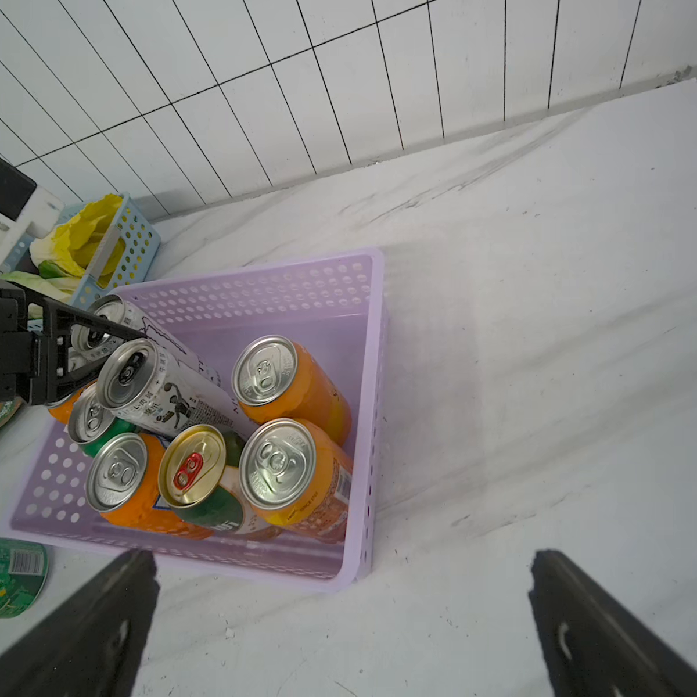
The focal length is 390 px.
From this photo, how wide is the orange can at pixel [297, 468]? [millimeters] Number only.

73

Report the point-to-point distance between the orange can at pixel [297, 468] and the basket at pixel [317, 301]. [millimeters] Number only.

212

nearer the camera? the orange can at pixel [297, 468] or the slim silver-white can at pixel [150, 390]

orange can

